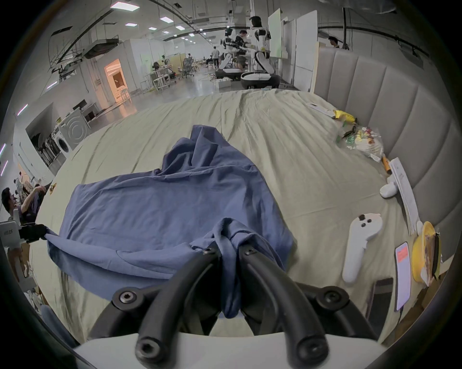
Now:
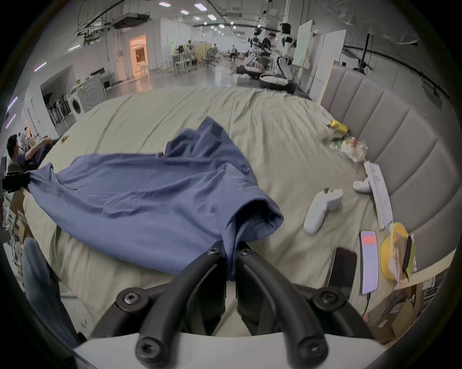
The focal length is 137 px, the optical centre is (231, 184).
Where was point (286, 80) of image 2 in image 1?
[268, 74]
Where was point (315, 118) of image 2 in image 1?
[317, 112]
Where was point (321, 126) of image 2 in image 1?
[327, 121]
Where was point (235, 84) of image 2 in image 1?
[218, 90]
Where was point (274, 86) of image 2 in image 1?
[258, 83]
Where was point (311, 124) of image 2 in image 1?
[317, 121]
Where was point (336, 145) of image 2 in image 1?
[351, 142]
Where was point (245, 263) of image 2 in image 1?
on the gripper
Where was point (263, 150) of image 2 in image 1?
[274, 176]
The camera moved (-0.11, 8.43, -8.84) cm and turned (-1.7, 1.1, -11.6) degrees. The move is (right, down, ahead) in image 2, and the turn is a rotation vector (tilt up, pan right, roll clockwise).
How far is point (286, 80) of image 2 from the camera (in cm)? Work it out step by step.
Match in image 1: (268, 74)
Lens distortion: too large to triangulate
Depth ≈ 191.9 cm
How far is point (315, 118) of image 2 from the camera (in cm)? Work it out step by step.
Match in image 1: (317, 112)
Lens distortion: too large to triangulate
Depth ≈ 54.0 cm
